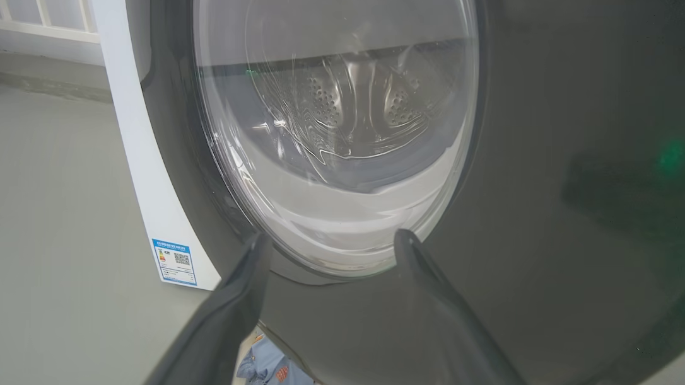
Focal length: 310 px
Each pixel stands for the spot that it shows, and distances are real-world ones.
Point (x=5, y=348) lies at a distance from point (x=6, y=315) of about 2.6in.
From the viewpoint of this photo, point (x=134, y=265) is 24.2in away.
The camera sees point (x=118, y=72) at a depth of 14.4in.
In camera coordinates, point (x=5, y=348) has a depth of 17.7in.
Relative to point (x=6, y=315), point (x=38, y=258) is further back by 3.9in.
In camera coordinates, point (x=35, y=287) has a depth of 21.3in.
